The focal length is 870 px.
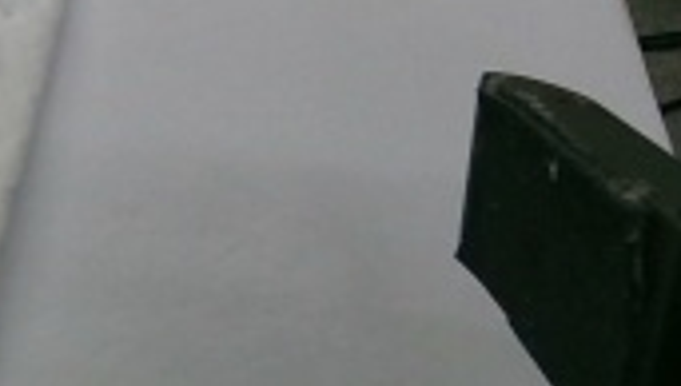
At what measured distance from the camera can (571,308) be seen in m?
0.091

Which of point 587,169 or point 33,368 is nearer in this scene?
point 587,169

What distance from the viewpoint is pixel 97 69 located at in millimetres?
191

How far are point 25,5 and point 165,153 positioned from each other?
59 mm

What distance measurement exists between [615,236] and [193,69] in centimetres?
12.9

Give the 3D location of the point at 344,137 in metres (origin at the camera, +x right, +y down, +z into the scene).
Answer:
(0.000, -0.012, 0.186)

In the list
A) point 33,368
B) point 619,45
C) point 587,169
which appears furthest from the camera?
point 619,45

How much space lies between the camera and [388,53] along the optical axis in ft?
0.667

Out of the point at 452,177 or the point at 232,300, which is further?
the point at 452,177

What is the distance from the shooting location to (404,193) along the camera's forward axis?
17.9 centimetres

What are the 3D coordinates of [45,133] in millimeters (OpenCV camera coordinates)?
(-63, -12, 178)

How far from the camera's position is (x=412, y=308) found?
16.3cm

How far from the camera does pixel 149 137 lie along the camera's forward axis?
18.0 cm

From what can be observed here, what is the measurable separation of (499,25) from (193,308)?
10.4cm

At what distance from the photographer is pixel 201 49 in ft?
0.649

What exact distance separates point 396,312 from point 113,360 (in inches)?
2.00

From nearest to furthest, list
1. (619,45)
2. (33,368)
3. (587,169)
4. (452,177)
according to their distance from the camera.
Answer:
(587,169)
(33,368)
(452,177)
(619,45)

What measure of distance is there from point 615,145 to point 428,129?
10.0 centimetres

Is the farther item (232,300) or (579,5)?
(579,5)

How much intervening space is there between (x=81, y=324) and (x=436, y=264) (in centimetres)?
6.6

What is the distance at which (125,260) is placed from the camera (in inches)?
6.37

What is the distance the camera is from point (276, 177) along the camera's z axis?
0.178 metres

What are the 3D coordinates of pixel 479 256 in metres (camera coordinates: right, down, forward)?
(0.016, 0.007, 0.108)
